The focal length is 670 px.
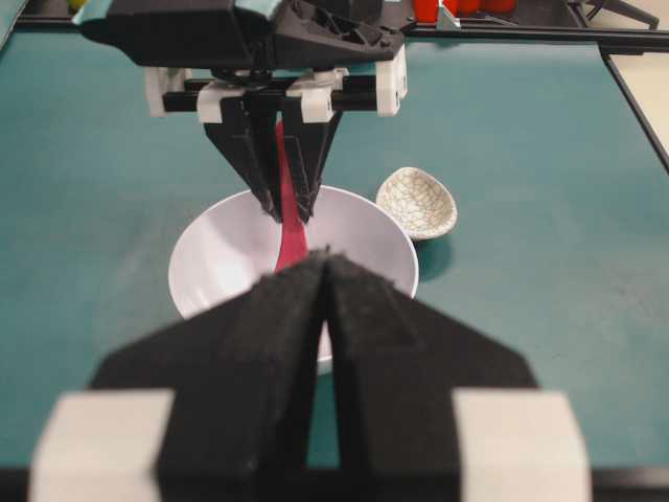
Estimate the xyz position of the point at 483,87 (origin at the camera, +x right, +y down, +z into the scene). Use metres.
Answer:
(0.157, -0.155, 0.649)

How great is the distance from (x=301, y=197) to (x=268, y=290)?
0.247 metres

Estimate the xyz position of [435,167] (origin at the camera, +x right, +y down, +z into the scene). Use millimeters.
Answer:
(95, -66, 558)

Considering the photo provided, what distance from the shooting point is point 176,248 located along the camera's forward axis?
0.416 m

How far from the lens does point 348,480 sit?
60 mm

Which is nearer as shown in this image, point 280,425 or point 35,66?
point 280,425

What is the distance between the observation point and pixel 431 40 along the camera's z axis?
0.712 meters

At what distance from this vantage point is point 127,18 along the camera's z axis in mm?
231

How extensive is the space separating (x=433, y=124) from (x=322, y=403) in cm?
30.7

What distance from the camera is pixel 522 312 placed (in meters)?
0.449

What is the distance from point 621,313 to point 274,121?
0.923ft

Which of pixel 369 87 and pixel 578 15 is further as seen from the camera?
pixel 578 15

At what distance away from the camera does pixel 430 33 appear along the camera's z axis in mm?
713

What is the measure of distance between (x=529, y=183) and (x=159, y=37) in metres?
0.384

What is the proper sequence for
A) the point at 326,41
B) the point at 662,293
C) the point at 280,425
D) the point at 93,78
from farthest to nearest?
the point at 93,78 → the point at 662,293 → the point at 326,41 → the point at 280,425

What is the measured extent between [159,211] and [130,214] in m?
0.022

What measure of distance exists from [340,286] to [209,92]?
0.758 feet

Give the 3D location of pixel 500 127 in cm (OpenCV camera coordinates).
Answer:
(16.1, -10.8, 60.3)

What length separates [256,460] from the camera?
4.9cm

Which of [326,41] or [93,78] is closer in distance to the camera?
[326,41]

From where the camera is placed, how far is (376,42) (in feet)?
0.977

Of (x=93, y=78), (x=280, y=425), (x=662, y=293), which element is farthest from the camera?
(x=93, y=78)

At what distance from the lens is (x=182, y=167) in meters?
0.550
